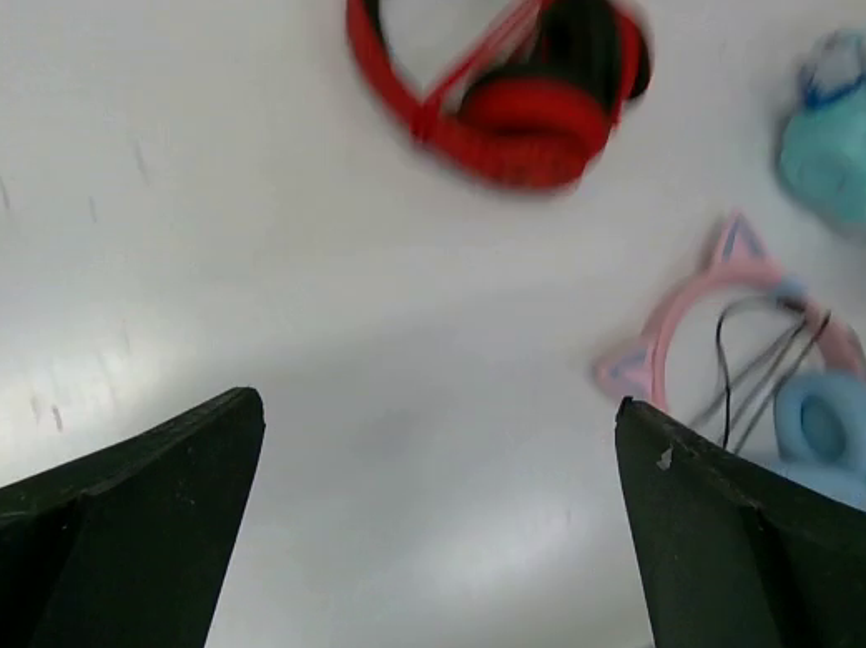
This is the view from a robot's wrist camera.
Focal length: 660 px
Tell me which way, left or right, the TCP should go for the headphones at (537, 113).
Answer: That's right.
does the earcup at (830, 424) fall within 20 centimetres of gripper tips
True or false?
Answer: False
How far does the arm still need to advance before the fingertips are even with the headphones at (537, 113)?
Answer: 24.2 centimetres from the fingertips.
